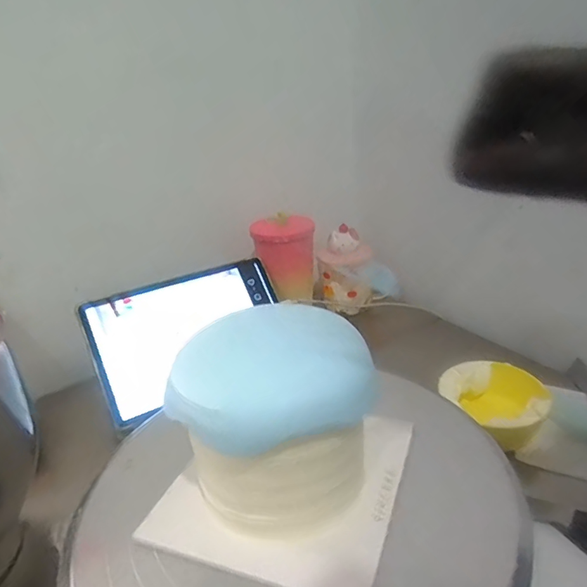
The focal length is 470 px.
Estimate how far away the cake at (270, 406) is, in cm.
28.3
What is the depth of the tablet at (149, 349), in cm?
63.1
